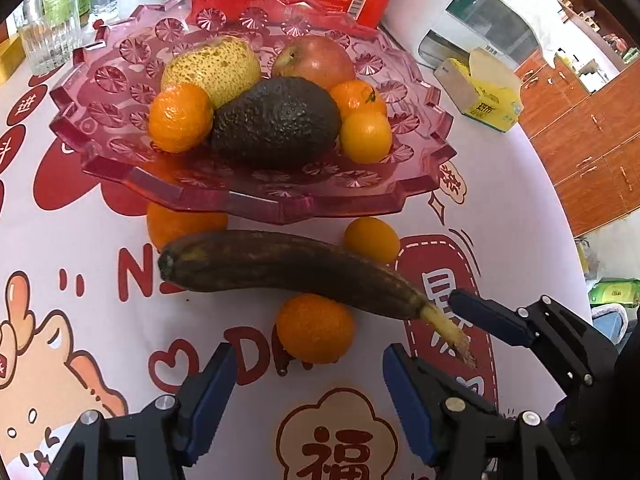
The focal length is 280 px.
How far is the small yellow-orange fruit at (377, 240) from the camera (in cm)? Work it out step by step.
True size ≈ 3.7 cm
Endpoints: (346, 227), (400, 250)
Apparent size = sqrt((400 - 346)^2 + (250 - 227)^2) = 59 px
Distance = focal length * true size / apparent size = 280 * 3.7 / 59 = 17.6 cm
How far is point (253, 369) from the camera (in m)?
0.146
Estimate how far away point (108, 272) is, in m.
0.132
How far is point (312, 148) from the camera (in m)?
0.138
